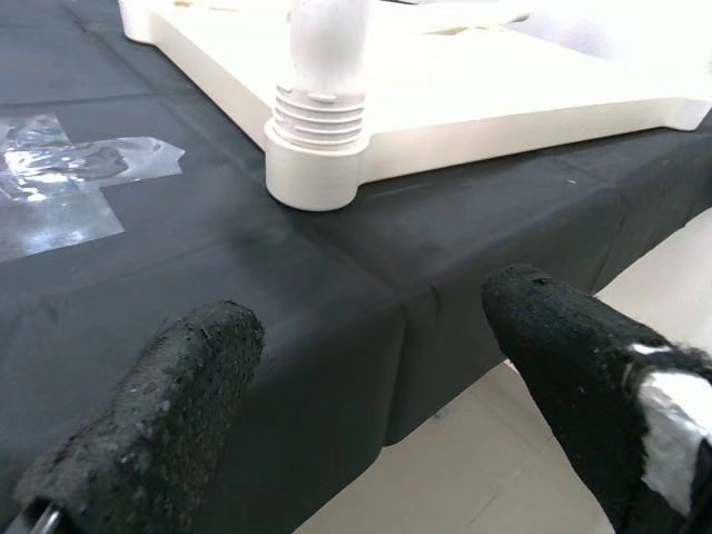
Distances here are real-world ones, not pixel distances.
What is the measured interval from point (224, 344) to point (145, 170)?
20.7 cm

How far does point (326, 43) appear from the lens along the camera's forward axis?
0.209 metres

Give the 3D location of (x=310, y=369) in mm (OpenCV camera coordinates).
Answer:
(-20, 41, 188)

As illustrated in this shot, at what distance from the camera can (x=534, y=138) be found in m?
0.364

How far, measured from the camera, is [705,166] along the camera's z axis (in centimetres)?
48.4

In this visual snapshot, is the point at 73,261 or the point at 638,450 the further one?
the point at 73,261

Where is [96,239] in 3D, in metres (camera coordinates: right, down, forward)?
(-0.119, -0.015, 0.201)

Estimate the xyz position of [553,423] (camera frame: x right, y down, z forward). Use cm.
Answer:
(3.5, 2.7, 8.0)

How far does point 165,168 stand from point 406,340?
0.168m

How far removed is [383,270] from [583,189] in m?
0.202

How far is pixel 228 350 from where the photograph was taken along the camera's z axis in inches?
3.31

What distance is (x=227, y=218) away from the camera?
23.3cm

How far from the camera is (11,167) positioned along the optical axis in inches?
9.16

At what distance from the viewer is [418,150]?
29.7 centimetres

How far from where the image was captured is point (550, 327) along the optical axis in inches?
3.10

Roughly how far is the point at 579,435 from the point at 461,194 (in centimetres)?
23.8

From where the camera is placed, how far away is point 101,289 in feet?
0.585

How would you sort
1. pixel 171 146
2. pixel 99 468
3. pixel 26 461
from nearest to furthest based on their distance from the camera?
pixel 99 468
pixel 26 461
pixel 171 146

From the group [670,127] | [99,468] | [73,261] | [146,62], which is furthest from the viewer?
[670,127]

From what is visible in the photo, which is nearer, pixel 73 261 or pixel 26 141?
pixel 73 261

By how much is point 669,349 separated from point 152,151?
10.98 inches

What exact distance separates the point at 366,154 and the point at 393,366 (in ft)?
0.417
